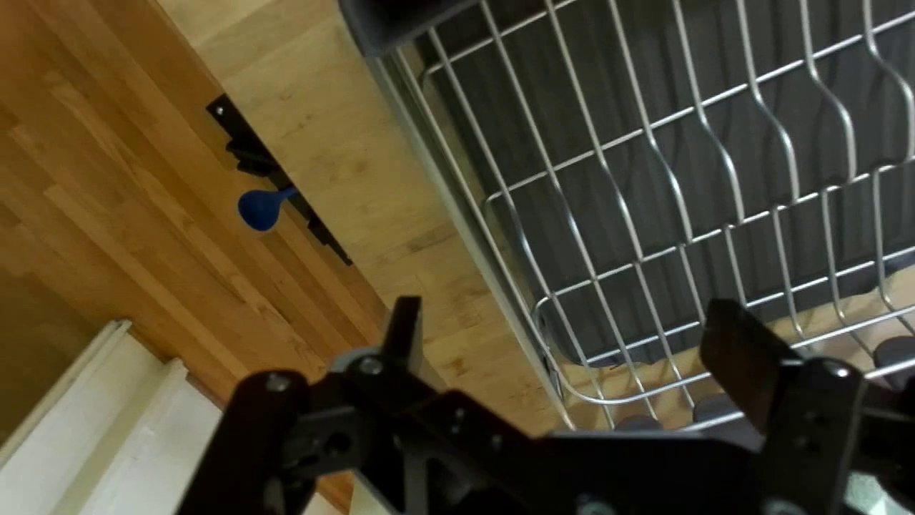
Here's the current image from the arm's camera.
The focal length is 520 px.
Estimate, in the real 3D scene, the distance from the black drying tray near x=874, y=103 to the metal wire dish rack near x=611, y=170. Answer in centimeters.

Roughly 15.1 centimeters in a straight line.

